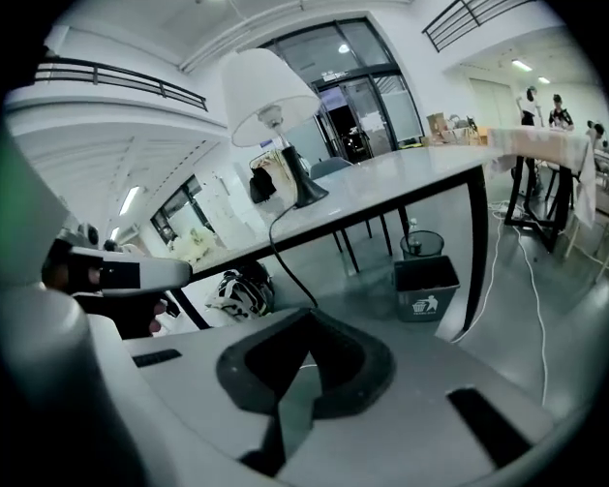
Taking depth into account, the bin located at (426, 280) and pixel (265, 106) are 87.1 centimeters apart.
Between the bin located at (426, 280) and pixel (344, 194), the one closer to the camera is pixel (344, 194).
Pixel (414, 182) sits 17.3 centimeters from the camera.
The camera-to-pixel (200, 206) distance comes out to 320.9 centimeters.
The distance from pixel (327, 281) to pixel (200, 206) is 369.9 centimeters.
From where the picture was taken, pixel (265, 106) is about 18.4 centimeters away.
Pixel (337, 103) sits 243.3 centimeters from the camera.
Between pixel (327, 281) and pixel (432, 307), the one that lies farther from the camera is pixel (327, 281).
